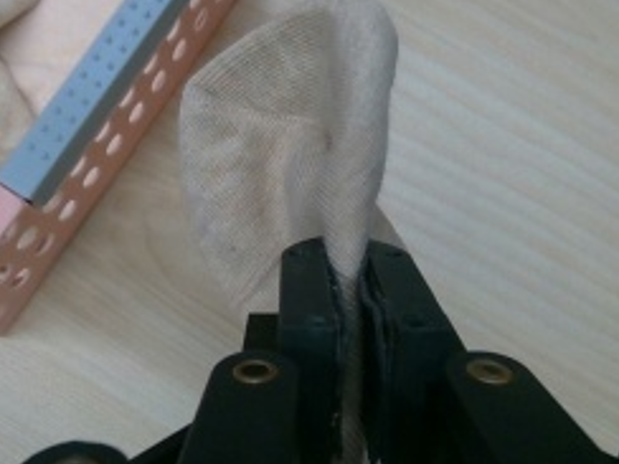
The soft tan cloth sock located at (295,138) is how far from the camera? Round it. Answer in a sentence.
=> The distance from the camera to the soft tan cloth sock located at (295,138) is 13 centimetres.
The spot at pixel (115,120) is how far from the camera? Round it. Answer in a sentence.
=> The distance from the camera to the spot at pixel (115,120) is 19 centimetres.
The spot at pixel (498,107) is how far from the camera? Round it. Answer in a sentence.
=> The distance from the camera to the spot at pixel (498,107) is 24 centimetres.
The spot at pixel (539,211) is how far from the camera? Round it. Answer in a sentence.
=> The distance from the camera to the spot at pixel (539,211) is 23 centimetres.
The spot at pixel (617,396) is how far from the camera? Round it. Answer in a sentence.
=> The distance from the camera to the spot at pixel (617,396) is 22 centimetres.
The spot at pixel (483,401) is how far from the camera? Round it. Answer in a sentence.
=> The distance from the camera to the spot at pixel (483,401) is 7 centimetres.
